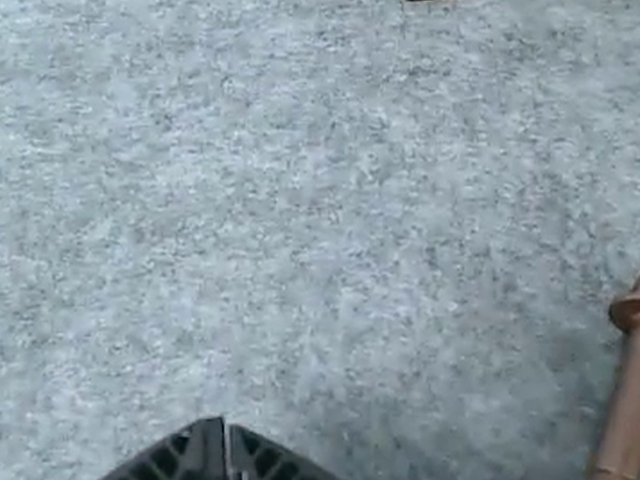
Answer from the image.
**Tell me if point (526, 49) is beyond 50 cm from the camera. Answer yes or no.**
No.

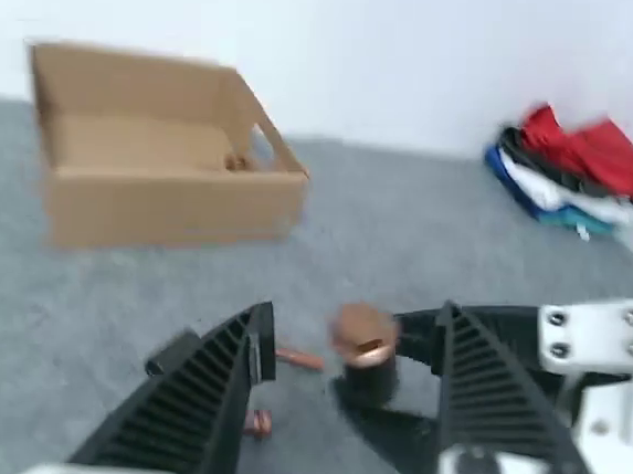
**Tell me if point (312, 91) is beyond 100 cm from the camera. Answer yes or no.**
No.

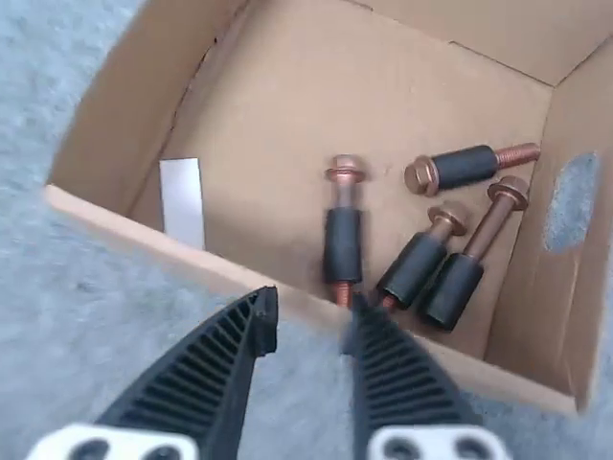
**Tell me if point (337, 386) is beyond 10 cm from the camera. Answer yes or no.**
Yes.

